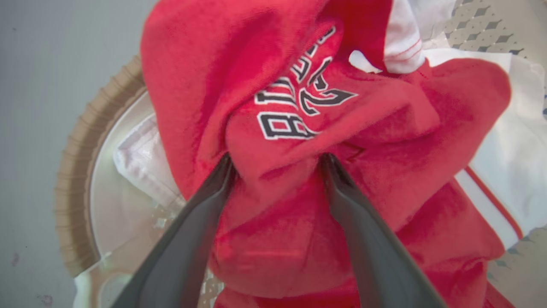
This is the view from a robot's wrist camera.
How much distance separates the camera from pixel (56, 267), in m?
Answer:
approx. 0.245 m
How much distance separates the camera from pixel (469, 185), in m?
Answer:
approx. 0.128 m
How much distance separates the camera from pixel (198, 127), in m?
Answer:
approx. 0.095 m
How much distance separates the camera from pixel (107, 223), in m?
Answer:
approx. 0.100 m
How much distance separates the camera from pixel (99, 67), in m?
Answer:
approx. 0.247 m
How much distance separates the camera from pixel (160, 200), in m?
Answer:
approx. 0.130 m
Need depth of pixel (60, 292) from the camera. (Unit: m)
Answer:
approx. 0.245 m
how far apart pixel (60, 292) and pixel (56, 267)
(Unit: m)
Answer:
approx. 0.034 m
